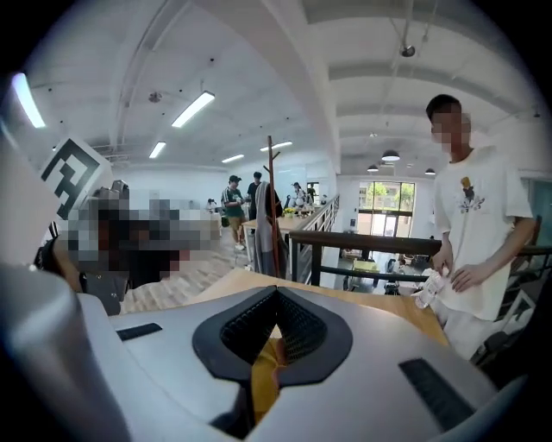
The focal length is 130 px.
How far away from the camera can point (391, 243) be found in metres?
0.526

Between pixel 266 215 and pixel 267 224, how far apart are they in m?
0.079

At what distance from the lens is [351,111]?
94.89 inches

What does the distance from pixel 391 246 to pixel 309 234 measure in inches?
17.28

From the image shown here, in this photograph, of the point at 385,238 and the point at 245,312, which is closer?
the point at 245,312

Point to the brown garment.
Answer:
(266, 380)

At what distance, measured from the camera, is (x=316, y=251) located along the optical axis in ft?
2.314

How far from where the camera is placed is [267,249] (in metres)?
1.068

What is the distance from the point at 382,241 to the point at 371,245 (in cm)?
6.2

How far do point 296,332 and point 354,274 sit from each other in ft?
2.559

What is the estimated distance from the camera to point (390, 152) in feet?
7.571

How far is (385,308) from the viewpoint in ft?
1.353

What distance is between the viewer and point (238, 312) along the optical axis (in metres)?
0.067

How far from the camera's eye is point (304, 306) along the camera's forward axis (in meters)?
0.074

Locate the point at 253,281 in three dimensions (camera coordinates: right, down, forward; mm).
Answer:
(-140, 348, 698)

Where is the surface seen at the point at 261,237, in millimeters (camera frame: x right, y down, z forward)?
(-132, 138, 1063)
